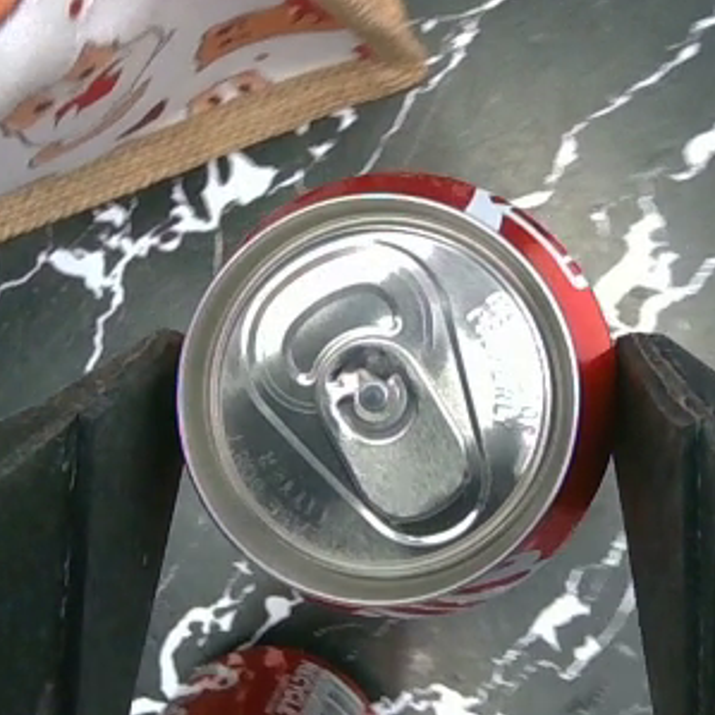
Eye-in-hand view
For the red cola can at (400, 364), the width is 5.8 cm.
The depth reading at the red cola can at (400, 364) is 12.3 cm.
